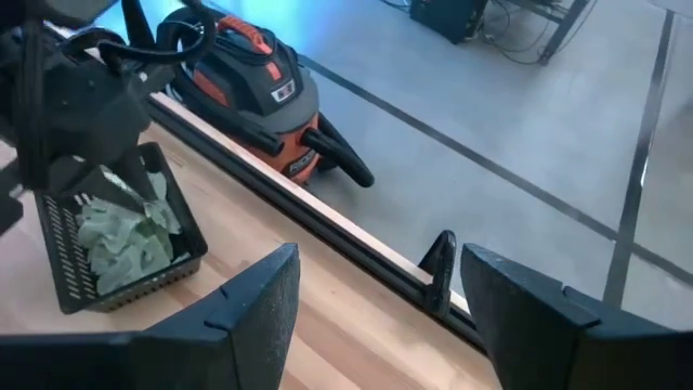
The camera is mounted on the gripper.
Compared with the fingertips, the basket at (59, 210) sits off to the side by 30.0 cm to the left.
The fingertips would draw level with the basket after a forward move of 21.9 cm.
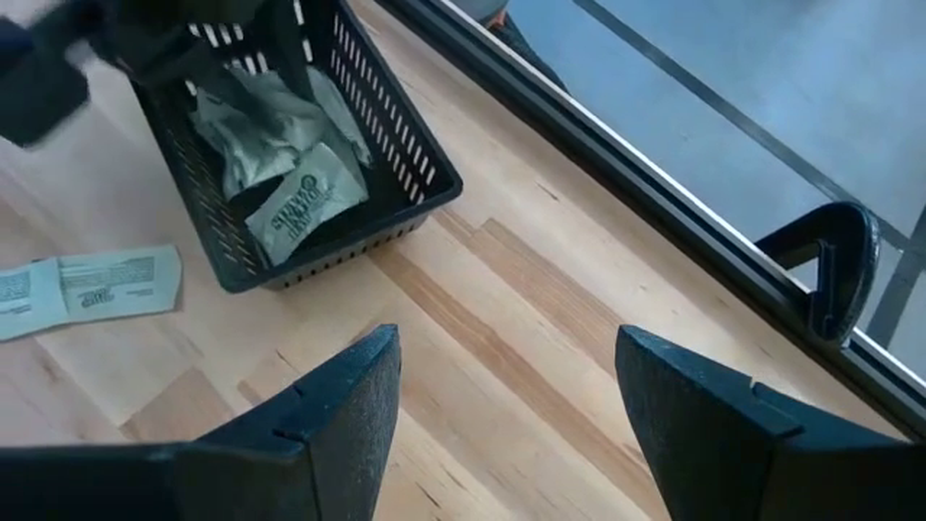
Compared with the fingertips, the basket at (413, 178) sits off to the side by 4.2 cm to the left.
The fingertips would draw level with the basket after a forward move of 15.6 cm.
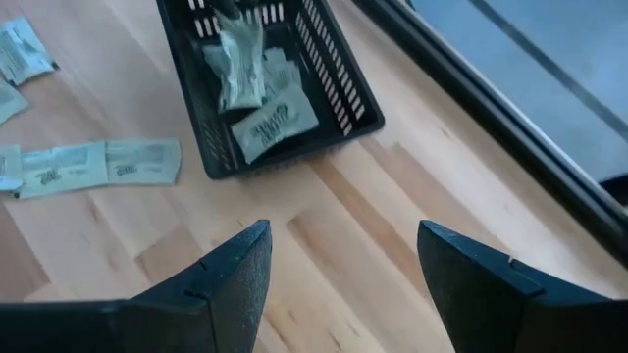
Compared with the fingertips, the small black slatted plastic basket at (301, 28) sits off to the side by 2.6 cm to the left.
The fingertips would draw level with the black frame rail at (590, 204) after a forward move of 12.7 cm.
